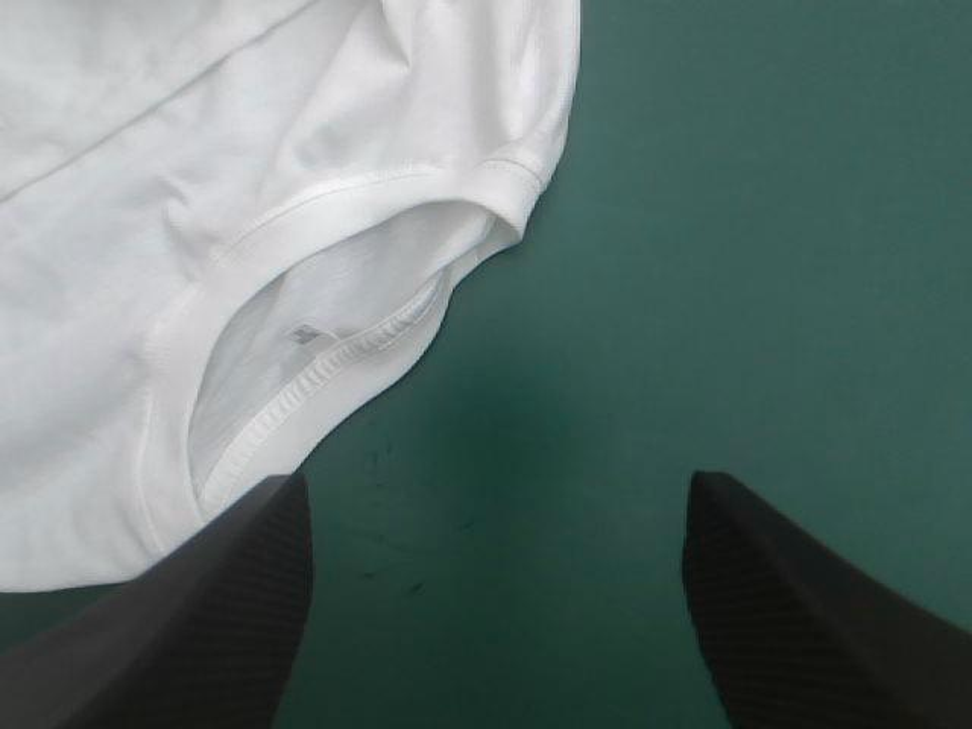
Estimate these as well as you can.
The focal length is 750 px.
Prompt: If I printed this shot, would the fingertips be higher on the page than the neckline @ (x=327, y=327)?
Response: No.

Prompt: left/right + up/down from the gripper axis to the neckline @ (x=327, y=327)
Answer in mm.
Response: Left: 65 mm, then down: 32 mm.

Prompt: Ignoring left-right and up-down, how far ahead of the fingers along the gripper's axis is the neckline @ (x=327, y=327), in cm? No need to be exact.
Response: 18 cm.

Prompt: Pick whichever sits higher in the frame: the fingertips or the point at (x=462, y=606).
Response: The fingertips.

